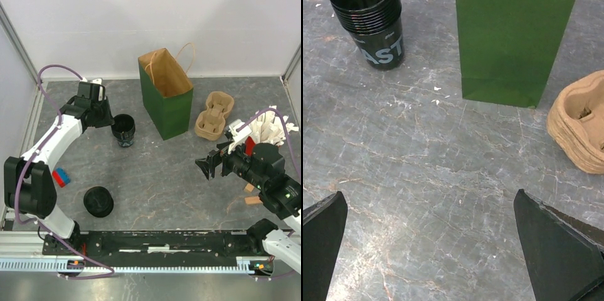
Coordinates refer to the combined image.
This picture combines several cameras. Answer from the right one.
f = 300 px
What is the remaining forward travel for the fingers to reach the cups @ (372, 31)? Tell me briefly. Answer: 30.0 cm.
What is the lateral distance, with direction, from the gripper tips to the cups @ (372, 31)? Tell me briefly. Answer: Should be 7.7 cm left.
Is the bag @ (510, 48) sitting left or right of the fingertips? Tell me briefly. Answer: Right, as far as I can tell.
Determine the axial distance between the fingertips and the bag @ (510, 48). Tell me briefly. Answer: Approx. 23.0 cm.
